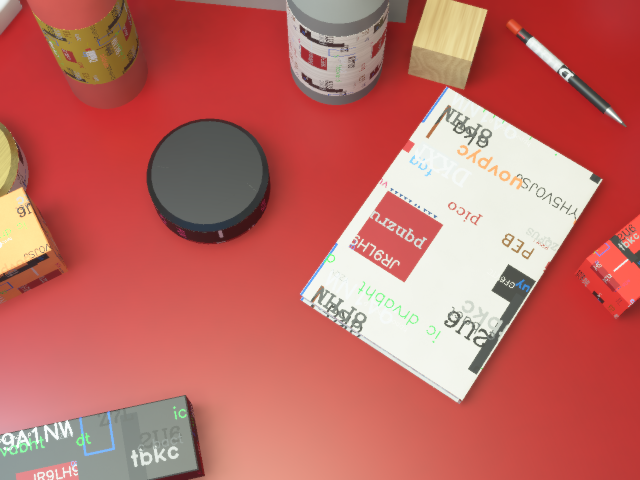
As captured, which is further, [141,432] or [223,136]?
[223,136]

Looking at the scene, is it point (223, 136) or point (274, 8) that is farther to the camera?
point (274, 8)

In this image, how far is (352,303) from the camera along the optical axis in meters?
0.714

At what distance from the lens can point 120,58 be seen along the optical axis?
72.4 cm

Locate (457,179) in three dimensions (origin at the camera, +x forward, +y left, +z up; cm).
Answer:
(74.3, -9.8, 4.3)

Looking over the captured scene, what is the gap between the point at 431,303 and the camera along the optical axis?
71.4 cm

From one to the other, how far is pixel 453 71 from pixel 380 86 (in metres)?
0.057

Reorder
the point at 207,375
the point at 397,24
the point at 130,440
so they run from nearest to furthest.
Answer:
the point at 130,440, the point at 207,375, the point at 397,24

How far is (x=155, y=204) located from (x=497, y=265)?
239mm

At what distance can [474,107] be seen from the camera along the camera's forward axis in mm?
761

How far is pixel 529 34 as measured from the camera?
78.8 centimetres

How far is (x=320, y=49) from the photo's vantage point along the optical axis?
27.66 inches

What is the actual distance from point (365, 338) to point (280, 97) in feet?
0.637

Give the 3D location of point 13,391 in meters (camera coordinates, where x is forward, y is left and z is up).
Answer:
(0.711, 0.208, -0.103)

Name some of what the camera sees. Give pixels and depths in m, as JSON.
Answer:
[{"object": "cube", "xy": [446, 42], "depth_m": 0.746}, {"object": "can", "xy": [209, 181], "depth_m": 0.721}]

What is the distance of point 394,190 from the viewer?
0.740 m

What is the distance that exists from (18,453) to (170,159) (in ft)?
0.720

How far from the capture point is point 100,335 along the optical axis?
72.3 centimetres
